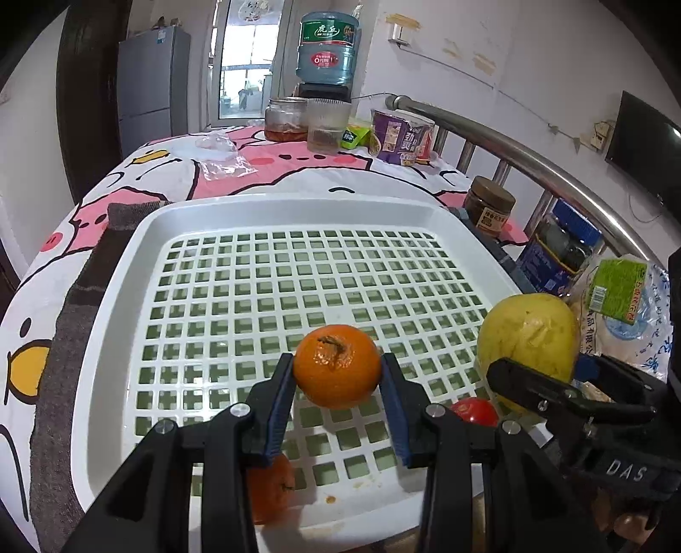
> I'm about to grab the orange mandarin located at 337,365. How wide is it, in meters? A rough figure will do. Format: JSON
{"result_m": 0.04}
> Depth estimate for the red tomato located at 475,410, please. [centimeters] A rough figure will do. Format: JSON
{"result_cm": 11}
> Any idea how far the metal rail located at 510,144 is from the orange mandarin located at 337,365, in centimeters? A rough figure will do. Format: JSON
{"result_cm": 60}
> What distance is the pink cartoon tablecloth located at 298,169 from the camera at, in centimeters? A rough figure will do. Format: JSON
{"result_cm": 38}
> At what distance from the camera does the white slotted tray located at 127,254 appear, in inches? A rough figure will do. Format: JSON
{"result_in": 6}
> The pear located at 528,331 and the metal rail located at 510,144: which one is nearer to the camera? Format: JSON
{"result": "pear"}
